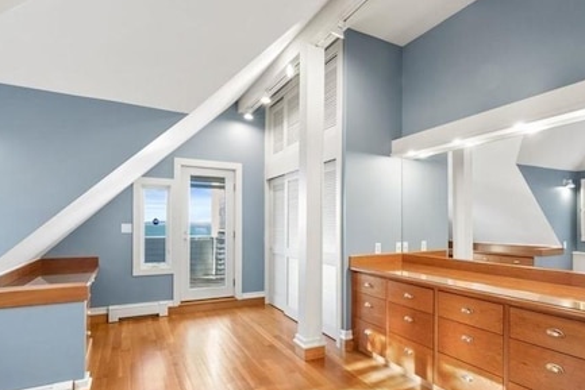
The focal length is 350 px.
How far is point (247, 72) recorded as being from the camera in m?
3.86

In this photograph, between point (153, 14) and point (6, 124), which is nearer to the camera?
point (153, 14)

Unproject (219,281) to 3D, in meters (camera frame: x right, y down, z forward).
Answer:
(-1.13, 1.41, 5.66)

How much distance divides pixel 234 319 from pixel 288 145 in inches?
102

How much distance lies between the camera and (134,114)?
286cm

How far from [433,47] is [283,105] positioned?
2.44 meters

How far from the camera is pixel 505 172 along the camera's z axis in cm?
283

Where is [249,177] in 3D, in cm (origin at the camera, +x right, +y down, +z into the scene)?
(-66, -26, 582)

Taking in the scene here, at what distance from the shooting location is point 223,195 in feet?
19.0

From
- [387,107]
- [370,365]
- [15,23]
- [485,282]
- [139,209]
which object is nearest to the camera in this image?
[15,23]

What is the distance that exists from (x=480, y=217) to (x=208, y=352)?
3.00m

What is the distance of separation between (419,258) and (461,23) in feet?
7.53

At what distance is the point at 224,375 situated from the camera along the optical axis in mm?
2991

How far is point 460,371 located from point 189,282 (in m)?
4.23

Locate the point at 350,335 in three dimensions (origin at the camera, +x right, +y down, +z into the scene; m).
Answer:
(0.62, 1.49, 3.49)

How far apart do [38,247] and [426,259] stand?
3.69m

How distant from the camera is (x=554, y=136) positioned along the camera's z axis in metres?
2.42

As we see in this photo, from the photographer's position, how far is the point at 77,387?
2562 millimetres

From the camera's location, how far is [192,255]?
556 centimetres

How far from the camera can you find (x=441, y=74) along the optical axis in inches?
134

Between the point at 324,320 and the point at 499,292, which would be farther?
the point at 324,320

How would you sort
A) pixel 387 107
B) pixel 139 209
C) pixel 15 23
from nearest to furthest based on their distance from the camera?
1. pixel 15 23
2. pixel 387 107
3. pixel 139 209

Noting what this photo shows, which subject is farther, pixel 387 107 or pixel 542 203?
pixel 387 107
